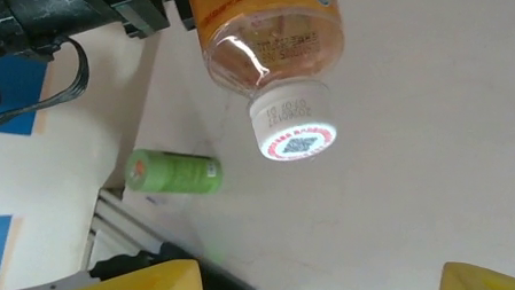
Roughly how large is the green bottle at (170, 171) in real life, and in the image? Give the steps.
True size ≈ 11.4 cm
Opposite edges: (126, 171), (221, 171)
Size in pixels = 221 - 126 = 95 px
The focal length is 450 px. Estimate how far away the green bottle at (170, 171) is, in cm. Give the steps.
Depth = focal length * true size / size in pixels = 450 * 11.4 / 95 = 54.0 cm
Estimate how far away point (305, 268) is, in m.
0.478
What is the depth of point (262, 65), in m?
0.169
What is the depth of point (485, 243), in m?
0.368
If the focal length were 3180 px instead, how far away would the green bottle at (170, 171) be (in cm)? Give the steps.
Depth = focal length * true size / size in pixels = 3180 * 11.4 / 95 = 381.6 cm
